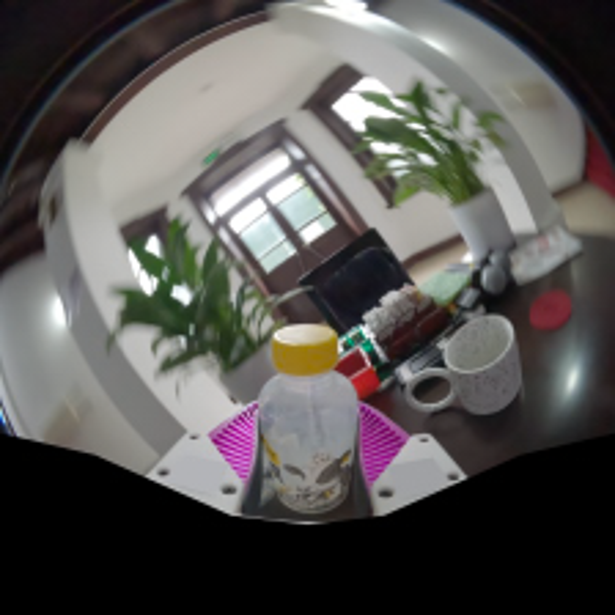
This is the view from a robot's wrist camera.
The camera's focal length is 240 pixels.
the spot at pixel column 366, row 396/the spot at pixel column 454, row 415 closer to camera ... the spot at pixel column 454, row 415
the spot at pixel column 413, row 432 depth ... 26.6 cm
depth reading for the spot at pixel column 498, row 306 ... 34.1 cm
